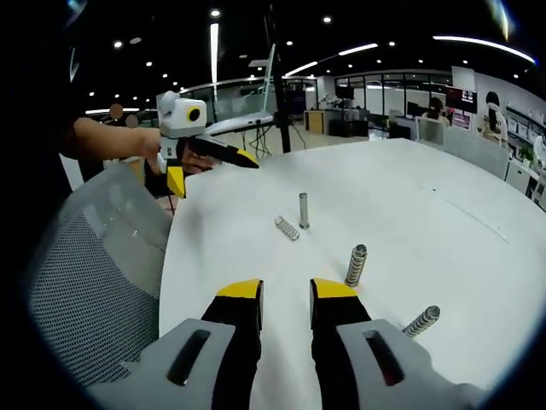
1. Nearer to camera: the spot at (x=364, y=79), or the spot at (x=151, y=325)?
the spot at (x=151, y=325)
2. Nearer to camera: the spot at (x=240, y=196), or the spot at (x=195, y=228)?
the spot at (x=195, y=228)
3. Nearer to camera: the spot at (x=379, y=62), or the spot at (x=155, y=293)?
the spot at (x=155, y=293)
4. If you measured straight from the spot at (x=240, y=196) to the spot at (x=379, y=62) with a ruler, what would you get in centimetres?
about 641.9cm
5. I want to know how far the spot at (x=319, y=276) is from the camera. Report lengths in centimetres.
about 20.0cm
